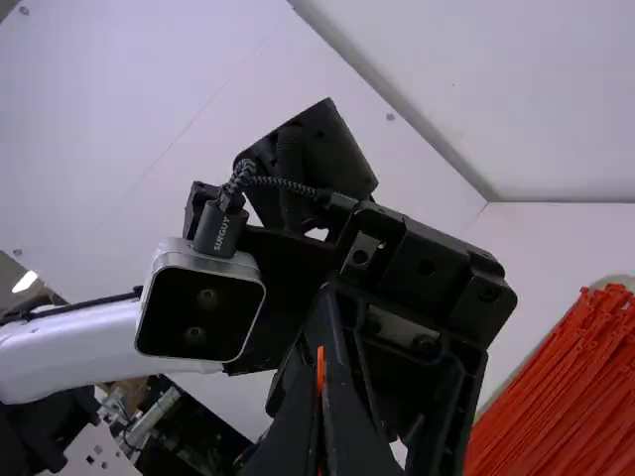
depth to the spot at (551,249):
61 centimetres
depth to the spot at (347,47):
84 centimetres
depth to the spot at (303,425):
6 centimetres
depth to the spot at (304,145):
21 centimetres
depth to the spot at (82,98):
77 centimetres
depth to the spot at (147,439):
197 centimetres
